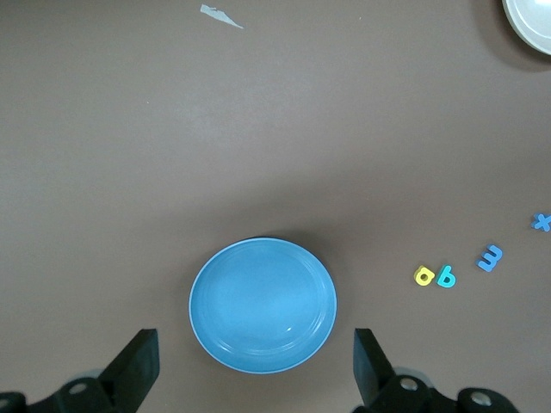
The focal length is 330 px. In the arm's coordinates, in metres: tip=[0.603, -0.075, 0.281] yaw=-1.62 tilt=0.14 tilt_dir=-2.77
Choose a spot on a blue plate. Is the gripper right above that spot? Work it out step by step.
Blue plate: pixel (263, 298)
Where the gripper would land: (258, 211)
Gap right in the image: about 0.002 m
Gap up in the image: about -0.123 m
Image right, in the arm's axes = (cos(yaw), sin(yaw)) = (cos(-1.62), sin(-1.62)) = (-0.049, -0.999)
Image up, in the arm's axes = (-sin(yaw), cos(yaw)) = (0.999, -0.049)
Move = gap right * image right + gap up * image up = 0.002 * (-0.049, -0.999) + (-0.123) * (0.999, -0.049) = (-0.123, 0.004) m
New position = tip + move = (0.603, -0.075) + (-0.123, 0.004) = (0.480, -0.071) m
Distance to move = sqrt((-0.123)^2 + 0.004^2) = 0.123 m
Lined up (within 0.02 m)? 0.123 >= 0.02, so no
